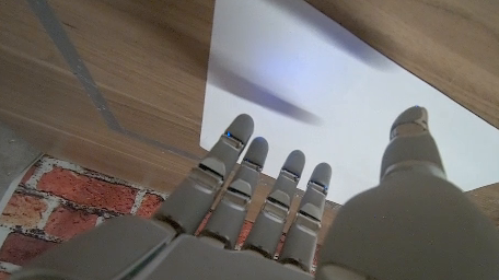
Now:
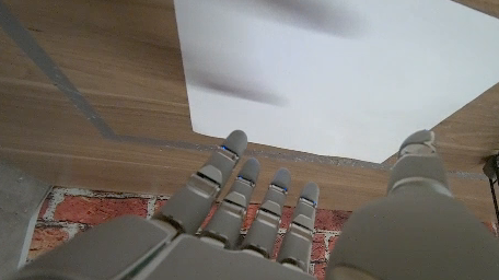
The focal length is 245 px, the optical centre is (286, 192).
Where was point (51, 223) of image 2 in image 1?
[33, 191]
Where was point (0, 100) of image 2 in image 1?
[14, 70]
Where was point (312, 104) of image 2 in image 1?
[320, 154]
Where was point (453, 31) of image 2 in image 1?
[465, 132]
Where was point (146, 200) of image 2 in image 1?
[135, 191]
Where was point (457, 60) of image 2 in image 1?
[464, 156]
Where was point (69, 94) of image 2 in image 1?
[85, 84]
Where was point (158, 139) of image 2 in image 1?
[163, 143]
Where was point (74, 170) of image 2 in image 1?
[71, 146]
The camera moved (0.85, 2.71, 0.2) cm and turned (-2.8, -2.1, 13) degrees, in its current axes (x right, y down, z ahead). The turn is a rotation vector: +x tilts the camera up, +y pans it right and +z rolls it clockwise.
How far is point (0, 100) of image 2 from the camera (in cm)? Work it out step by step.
Match in image 1: (14, 70)
Lens distortion: small, but non-square pixels can throw off triangulation
Estimated depth ≈ 26.3 cm
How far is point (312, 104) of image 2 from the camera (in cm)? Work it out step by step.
Match in image 1: (320, 154)
Lens distortion: small, but non-square pixels can throw off triangulation
Estimated depth ≈ 26.1 cm
